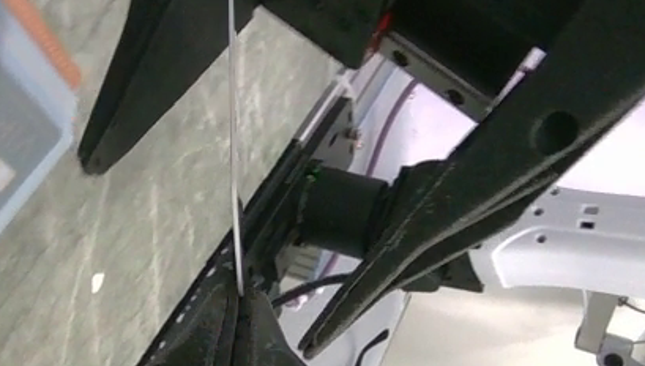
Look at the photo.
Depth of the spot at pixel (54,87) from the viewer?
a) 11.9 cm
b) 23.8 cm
b
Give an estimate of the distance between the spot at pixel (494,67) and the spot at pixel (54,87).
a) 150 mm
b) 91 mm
a
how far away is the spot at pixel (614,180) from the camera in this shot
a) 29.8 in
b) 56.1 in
a
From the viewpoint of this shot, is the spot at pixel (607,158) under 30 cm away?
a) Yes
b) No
b
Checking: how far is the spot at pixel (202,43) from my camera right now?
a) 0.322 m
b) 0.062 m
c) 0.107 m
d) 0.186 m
d
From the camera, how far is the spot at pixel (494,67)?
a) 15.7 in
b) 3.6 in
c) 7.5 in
c
